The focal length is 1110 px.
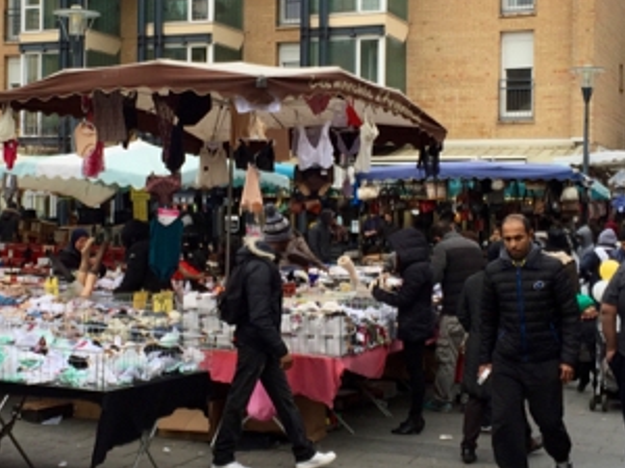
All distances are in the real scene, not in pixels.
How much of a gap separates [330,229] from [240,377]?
13.6 metres

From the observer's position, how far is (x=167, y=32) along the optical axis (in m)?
33.5

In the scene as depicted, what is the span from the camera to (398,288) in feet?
33.3

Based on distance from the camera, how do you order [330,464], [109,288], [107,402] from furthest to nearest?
[109,288], [330,464], [107,402]

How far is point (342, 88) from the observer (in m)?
9.93

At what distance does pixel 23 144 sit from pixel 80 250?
721 inches

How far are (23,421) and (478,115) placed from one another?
23.9m

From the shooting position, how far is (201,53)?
109 feet

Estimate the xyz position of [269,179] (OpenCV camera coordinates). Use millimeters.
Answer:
(-797, -1007, 20528)

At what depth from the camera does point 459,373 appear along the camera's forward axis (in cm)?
1103

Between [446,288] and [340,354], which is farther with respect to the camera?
[446,288]

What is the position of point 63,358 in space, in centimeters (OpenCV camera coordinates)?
(-157, 79, 695)

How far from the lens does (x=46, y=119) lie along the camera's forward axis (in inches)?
1388

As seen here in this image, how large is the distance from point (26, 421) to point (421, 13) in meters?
24.9

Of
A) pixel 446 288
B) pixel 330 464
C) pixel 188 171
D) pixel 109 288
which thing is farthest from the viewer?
pixel 188 171

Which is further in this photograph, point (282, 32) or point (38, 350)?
point (282, 32)

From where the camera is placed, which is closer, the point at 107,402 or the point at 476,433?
the point at 107,402

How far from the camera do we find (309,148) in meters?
12.2

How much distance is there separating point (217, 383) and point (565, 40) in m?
24.1

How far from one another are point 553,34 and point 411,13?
4.22 metres

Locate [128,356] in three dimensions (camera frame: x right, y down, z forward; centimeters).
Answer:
(-118, 78, 704)

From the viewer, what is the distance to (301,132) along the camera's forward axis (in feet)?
39.9

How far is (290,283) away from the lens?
36.5ft
